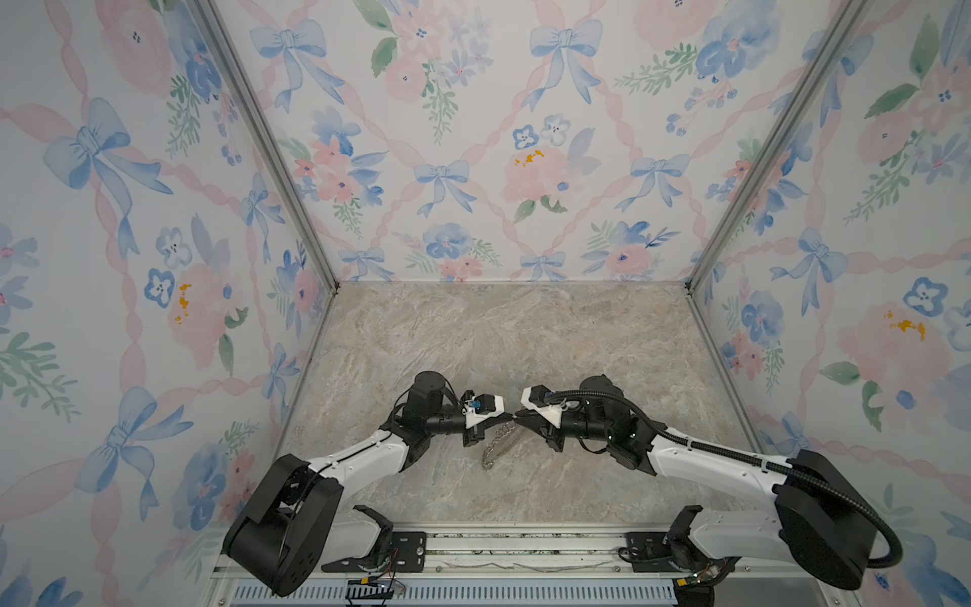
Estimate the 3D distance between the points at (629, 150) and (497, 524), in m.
0.93
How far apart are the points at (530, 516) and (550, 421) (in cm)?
25.6
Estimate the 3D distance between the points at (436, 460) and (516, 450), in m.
0.19
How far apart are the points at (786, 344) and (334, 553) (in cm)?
103.0
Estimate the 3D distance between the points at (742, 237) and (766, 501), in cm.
81.8
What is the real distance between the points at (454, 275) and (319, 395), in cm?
54.7
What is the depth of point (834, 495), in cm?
41.7
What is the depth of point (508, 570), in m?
0.74
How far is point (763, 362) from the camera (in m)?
0.96
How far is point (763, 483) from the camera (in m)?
0.46
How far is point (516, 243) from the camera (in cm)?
115.8
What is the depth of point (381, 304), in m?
1.18
